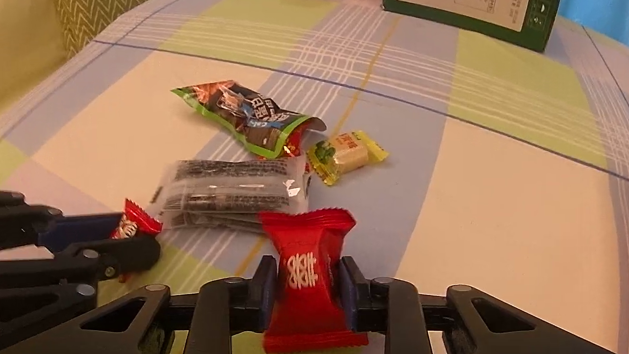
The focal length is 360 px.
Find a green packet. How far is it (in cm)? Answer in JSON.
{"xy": [269, 131], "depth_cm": 20.7}
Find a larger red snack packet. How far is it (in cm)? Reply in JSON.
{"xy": [309, 315], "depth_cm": 12.1}
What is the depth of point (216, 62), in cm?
30.7
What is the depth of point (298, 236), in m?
0.133
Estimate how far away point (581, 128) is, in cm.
23.9
